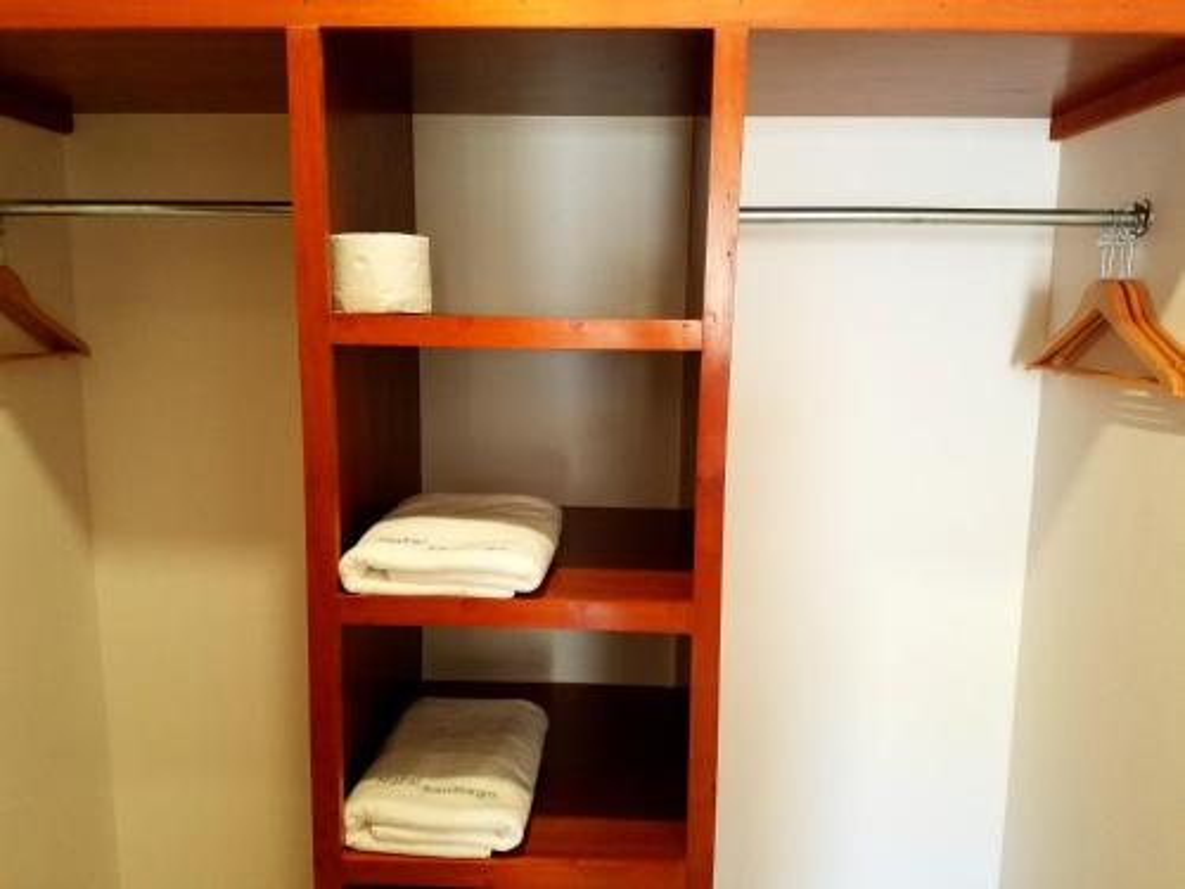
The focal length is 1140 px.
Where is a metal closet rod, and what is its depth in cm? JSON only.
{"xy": [949, 216], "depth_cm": 149.2}
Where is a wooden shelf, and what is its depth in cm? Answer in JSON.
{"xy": [520, 333], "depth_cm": 124.7}
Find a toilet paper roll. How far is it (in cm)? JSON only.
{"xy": [382, 273], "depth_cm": 126.5}
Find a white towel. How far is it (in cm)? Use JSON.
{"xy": [456, 546], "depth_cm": 131.8}
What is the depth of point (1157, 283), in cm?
144.1
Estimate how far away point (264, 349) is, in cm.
177.6
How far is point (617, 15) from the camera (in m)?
1.197
